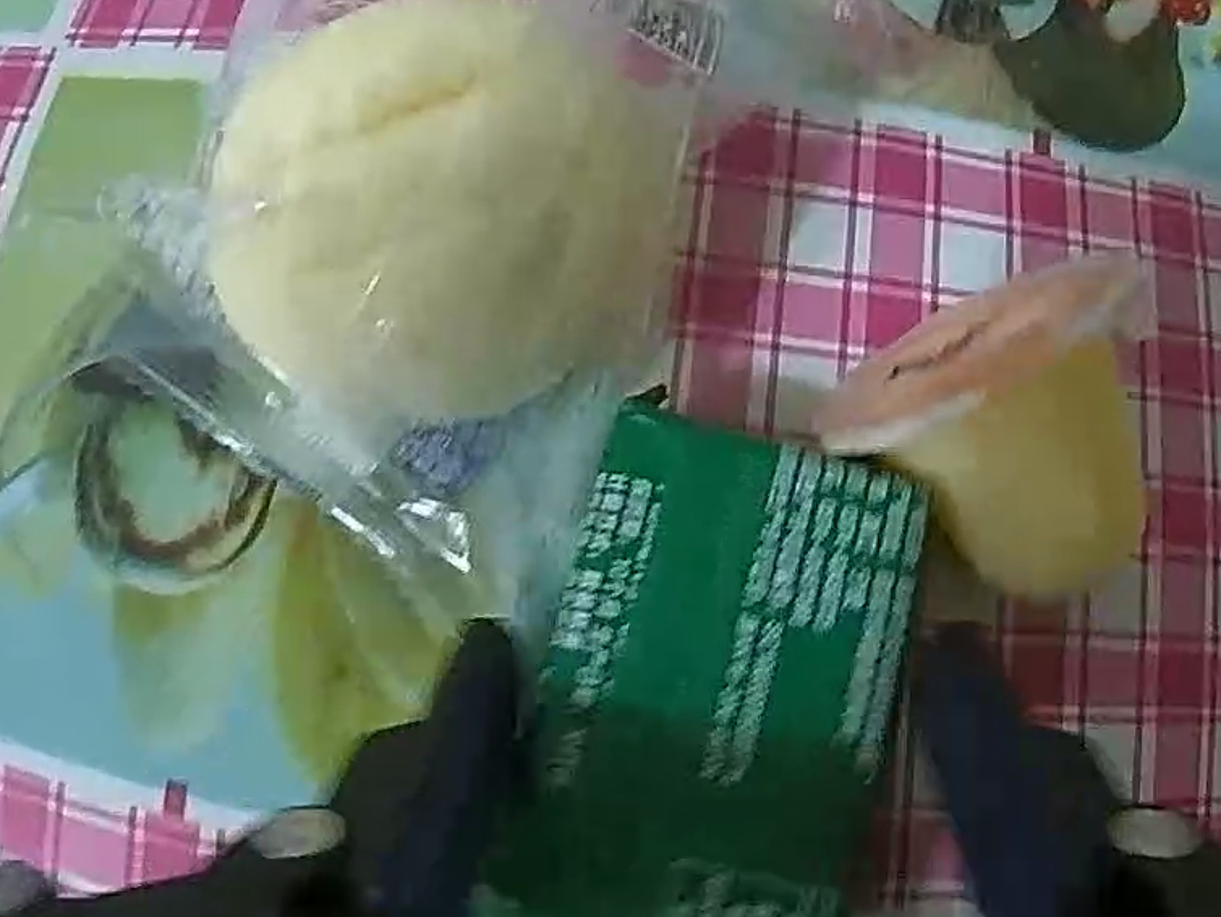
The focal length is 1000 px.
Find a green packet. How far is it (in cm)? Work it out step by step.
Pixel: (721, 663)
Edges: (534, 687), (879, 773)
Apparent span = √((879 - 534)² + (773 - 687)²) = 356 px
Real span ≈ 4.0 cm
Distance = focal length × real span / apparent span = 1000 × 4.0 / 356 = 11.2 cm
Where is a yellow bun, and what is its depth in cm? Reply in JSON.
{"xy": [442, 187], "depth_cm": 10.3}
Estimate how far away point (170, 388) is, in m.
0.138
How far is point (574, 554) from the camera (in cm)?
11.4
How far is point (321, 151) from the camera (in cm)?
9.9
